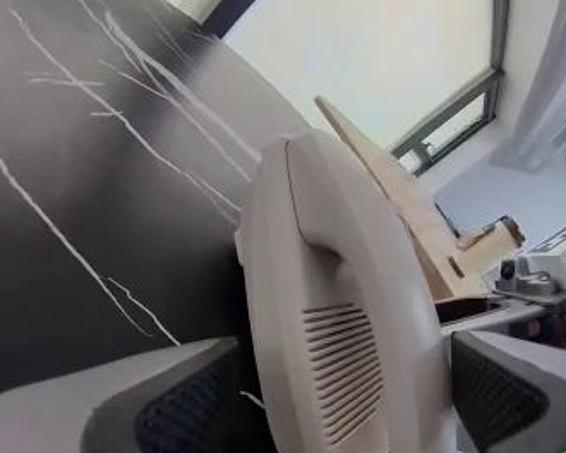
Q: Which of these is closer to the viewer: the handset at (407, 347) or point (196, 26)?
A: Going with the handset at (407, 347).
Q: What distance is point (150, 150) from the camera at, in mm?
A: It's roughly 160 millimetres from the lens.
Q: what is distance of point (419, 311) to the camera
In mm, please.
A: Estimated at 74 millimetres.
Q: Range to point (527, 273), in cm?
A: Maybe 15.9 centimetres.
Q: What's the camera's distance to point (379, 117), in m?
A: 1.424 metres, roughly.
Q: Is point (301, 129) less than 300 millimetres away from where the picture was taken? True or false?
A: False.
